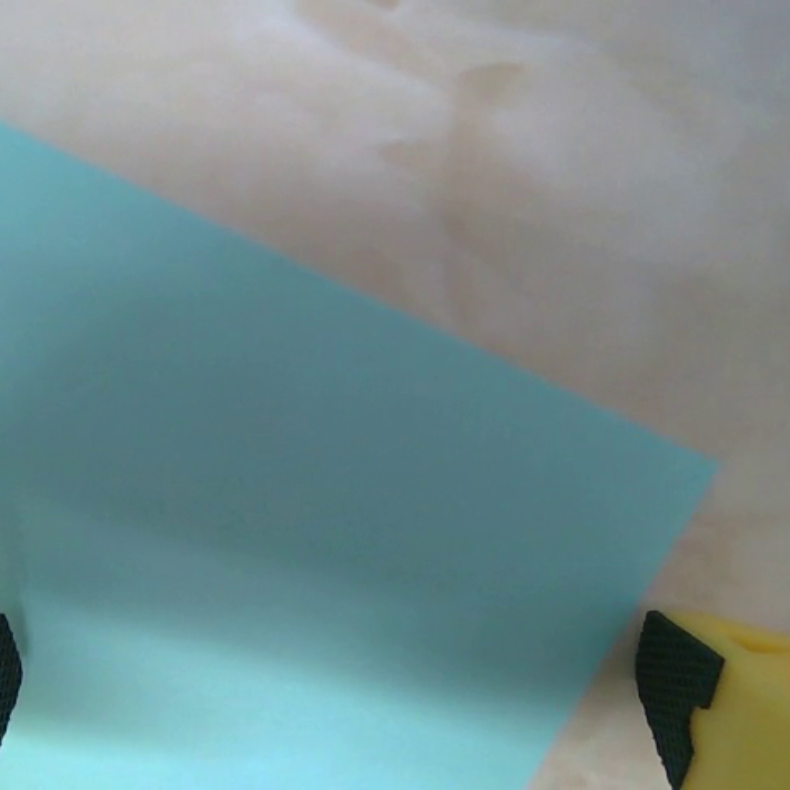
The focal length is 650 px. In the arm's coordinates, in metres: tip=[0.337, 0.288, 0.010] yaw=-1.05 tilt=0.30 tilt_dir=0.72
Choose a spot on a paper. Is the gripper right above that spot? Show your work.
Paper: at (306, 543)
Spot straight below the gripper: (327, 640)
Gap right in the picture ≈ -0.003 m
Gap up in the picture ≈ 0.015 m
Picture right, in the arm's axes = (cos(yaw), sin(yaw)) = (cos(-1.05), sin(-1.05)) = (0.498, -0.867)
Picture up, in the arm's axes = (-sin(yaw), cos(yaw)) = (0.867, 0.498)
Move = gap right · picture right + gap up · picture up = -0.003 · (0.498, -0.867) + 0.015 · (0.867, 0.498) = (0.012, 0.010) m
New position = tip + move = (0.337, 0.288) + (0.012, 0.010) = (0.349, 0.298) m
Distance to move = √(0.012² + 0.010²) = 0.016 m
Lined up (within 0.02 m)? 0.016 < 0.02, so yes
